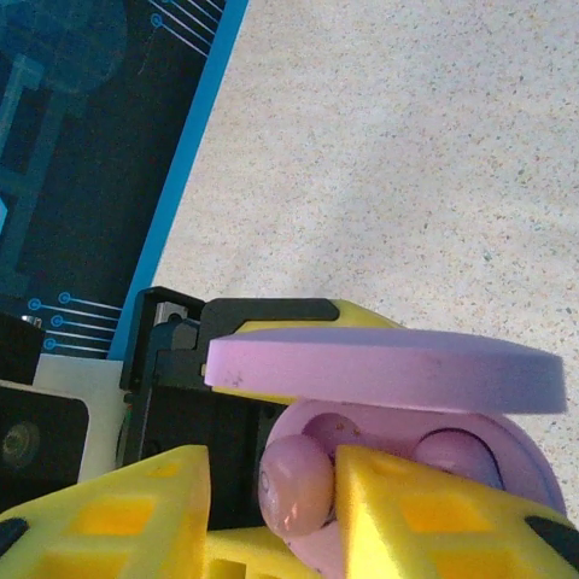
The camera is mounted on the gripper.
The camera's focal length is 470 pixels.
Which way should the gripper drift, right or left, to steer clear of the lid?

Left.

With 12 o'clock as straight ahead, which is closer to the direction of the lid for a viewer at the camera looking where it looks: 9 o'clock or 3 o'clock?

3 o'clock.

Suppose scene points in front of the lens get negative z values. Which object's z is the minimum of the two, the lid or the earbud at x=296, y=481?

The earbud.

Applying a synthetic depth-of-field filter focused right near the lens, which would lose less detail, the lid or the earbud at x=296, y=481?

The lid.

